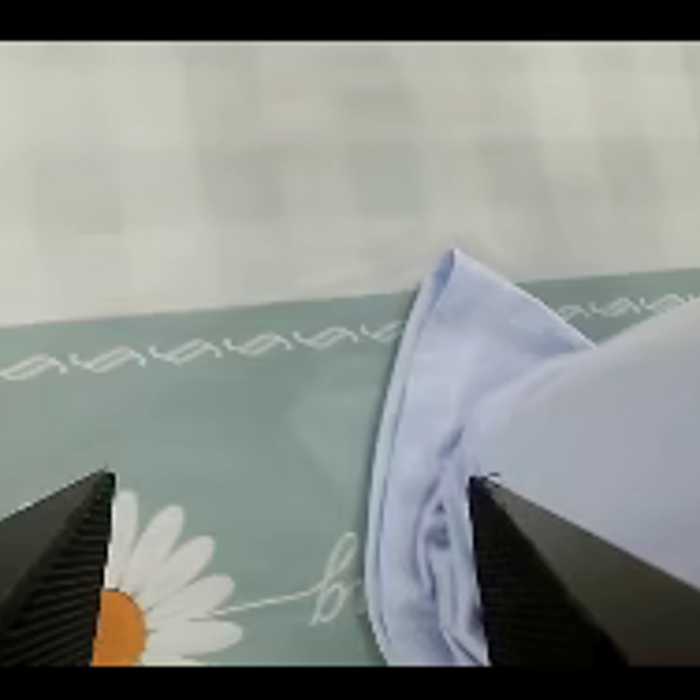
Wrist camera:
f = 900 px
Is the camera closer to pixel (355, 269) than to pixel (675, 251)? (Y/N)

Y

whether pixel (534, 307) is farther from the viewer than pixel (277, 471)
(Y/N)

Y

Is pixel (333, 582) less than 800 mm away from where the picture was taken? (Y/N)

Y

How much distance separates the camera from pixel (322, 128)? (in mm)

Pixel (322, 128) appears at a camera distance of 447 mm.

